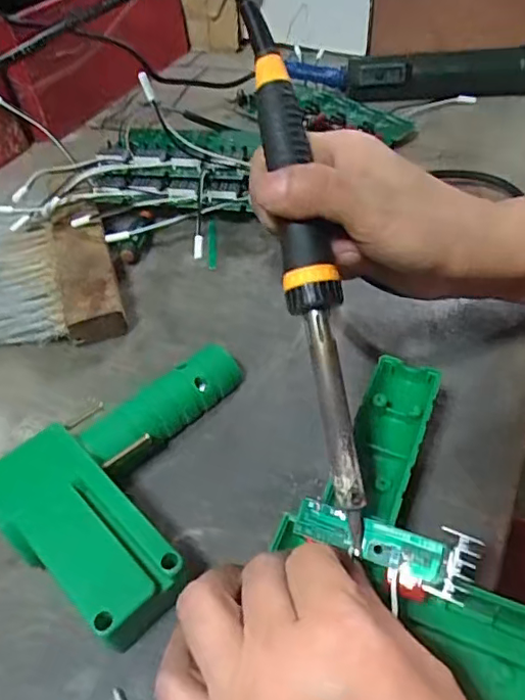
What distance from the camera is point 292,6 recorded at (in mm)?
752

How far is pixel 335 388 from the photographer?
0.244m

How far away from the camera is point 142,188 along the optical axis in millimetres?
451

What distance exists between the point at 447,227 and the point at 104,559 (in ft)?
0.683

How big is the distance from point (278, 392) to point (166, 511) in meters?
0.095

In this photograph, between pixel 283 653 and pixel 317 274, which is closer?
pixel 283 653

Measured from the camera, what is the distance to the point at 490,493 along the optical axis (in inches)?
11.50

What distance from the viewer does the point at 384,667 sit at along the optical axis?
162 mm

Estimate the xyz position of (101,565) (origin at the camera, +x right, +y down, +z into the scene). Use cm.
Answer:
(-7.1, 9.5, 25.5)

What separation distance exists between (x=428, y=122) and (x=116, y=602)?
1.620ft

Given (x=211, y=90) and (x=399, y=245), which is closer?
(x=399, y=245)

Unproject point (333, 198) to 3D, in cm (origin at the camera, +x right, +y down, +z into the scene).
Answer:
(2.9, -6.1, 23.2)

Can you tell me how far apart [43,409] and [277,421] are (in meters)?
0.144

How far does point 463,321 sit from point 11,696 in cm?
31.0

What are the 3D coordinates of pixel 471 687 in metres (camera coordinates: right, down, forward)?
(0.085, 0.136, 0.234)

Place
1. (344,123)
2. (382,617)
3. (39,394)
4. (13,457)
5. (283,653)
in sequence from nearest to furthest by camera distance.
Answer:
(283,653) < (382,617) < (13,457) < (39,394) < (344,123)

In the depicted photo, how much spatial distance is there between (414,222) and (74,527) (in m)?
0.204

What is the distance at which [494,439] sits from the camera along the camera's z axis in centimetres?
31.3

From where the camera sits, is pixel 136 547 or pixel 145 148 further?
pixel 145 148

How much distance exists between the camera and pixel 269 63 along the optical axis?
254 mm

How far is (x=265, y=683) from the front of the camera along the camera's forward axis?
6.59 inches

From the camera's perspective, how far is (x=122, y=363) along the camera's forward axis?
0.373 metres

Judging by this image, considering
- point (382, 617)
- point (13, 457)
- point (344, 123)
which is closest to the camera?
point (382, 617)
